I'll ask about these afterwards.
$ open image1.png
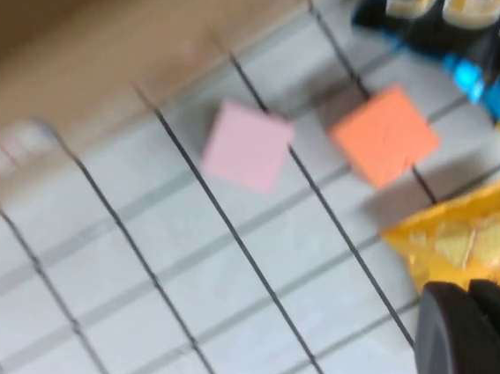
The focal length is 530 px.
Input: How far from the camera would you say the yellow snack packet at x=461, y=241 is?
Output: ~259 mm
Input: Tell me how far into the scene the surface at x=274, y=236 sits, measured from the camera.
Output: ~277 mm
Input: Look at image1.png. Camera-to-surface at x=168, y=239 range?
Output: ~277 mm
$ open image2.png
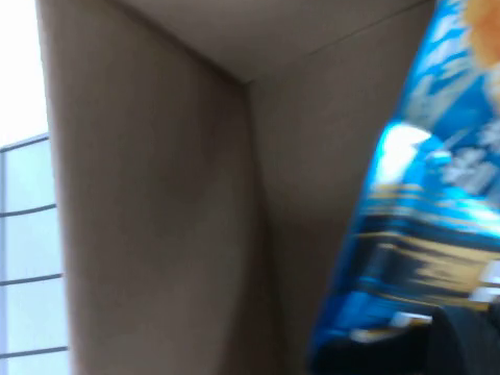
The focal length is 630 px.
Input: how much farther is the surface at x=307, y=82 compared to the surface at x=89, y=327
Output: ~139 mm
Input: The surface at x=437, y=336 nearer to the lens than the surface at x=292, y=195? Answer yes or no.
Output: yes
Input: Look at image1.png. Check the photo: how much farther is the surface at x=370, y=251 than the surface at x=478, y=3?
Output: ~43 mm
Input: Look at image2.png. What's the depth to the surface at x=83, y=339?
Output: ~159 mm
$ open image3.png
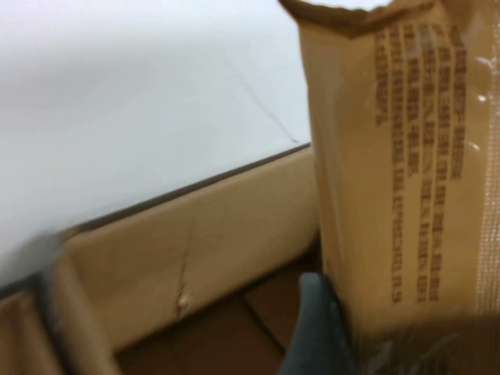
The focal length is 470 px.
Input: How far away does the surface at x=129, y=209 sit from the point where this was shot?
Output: ~279 mm
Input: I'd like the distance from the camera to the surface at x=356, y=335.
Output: ~82 mm
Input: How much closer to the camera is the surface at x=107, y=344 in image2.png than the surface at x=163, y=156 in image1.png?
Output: 111 mm
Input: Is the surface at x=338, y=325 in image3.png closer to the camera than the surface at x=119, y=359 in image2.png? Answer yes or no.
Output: yes
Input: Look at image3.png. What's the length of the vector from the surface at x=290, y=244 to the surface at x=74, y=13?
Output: ~307 mm
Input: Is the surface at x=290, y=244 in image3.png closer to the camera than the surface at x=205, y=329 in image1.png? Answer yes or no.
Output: no
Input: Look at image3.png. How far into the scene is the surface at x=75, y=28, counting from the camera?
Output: ~180 mm
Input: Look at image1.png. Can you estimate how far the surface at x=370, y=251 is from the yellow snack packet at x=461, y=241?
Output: ~44 mm
